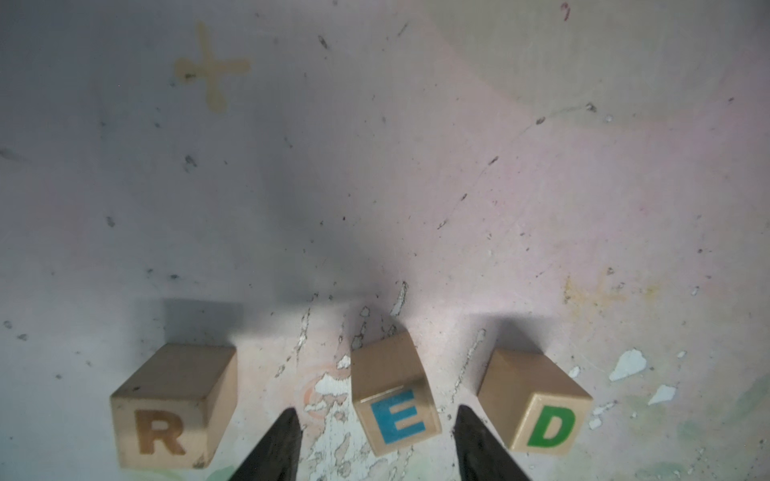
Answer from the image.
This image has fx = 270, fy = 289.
Query: please estimate depth for the wood block at [535, 405]
Roughly is fine. Don't use digits.
Result: four inches
